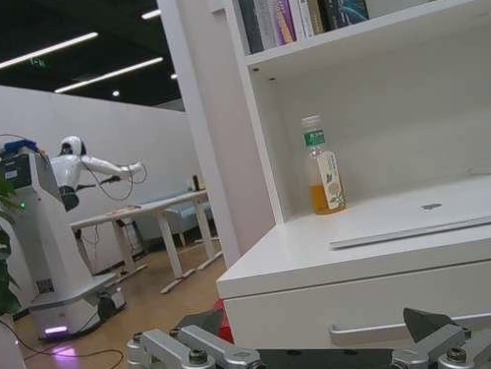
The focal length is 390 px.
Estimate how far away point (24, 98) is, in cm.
388.8
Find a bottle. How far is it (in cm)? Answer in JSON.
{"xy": [324, 179], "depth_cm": 77.8}
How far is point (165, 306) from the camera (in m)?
2.872
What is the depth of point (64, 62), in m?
6.348
